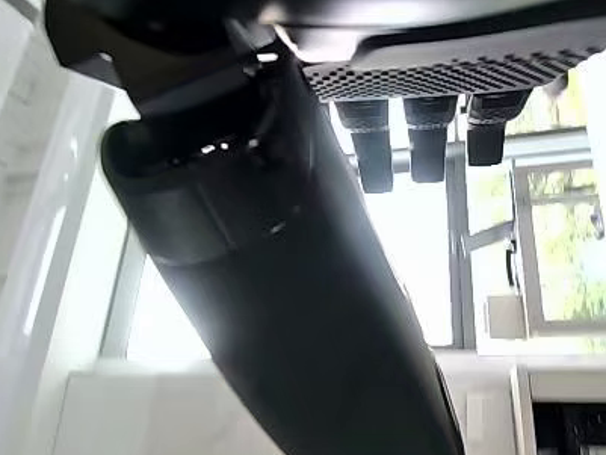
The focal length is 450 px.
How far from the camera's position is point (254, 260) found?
6.7 cm

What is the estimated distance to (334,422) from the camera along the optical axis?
79mm

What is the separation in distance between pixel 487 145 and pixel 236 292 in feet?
0.415

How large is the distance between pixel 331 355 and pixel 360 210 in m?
0.024

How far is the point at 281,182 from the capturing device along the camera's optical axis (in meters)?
0.062

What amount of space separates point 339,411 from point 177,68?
5.9 centimetres

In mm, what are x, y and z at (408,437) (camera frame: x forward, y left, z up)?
(81, -19, -38)

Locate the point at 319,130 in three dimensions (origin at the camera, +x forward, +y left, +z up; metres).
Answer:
(0.066, -0.003, 0.014)

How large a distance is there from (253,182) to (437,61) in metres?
0.031

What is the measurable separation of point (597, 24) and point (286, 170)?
4.2 cm

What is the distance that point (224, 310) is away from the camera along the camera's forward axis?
71 millimetres

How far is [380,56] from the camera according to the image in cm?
6.2

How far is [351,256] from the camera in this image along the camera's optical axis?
0.068m

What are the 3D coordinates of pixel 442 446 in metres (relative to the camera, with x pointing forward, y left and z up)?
(0.084, -0.026, -0.041)

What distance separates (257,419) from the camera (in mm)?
82

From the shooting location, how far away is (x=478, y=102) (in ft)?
0.448

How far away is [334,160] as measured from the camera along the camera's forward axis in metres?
0.068

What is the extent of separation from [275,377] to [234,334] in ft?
0.035
